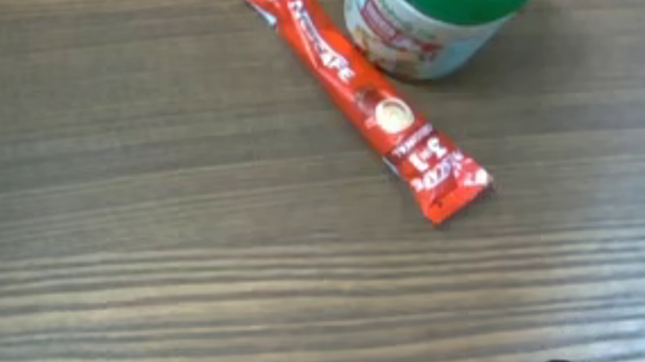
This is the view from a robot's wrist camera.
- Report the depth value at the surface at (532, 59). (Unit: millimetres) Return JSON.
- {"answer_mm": 383}
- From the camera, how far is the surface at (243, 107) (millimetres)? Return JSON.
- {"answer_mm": 344}
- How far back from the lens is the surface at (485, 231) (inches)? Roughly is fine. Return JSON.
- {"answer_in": 14}
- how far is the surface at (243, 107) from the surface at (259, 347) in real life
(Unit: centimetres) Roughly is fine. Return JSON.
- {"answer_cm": 11}
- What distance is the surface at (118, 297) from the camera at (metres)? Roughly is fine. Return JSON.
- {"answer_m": 0.31}
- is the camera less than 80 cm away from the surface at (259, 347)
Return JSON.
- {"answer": true}
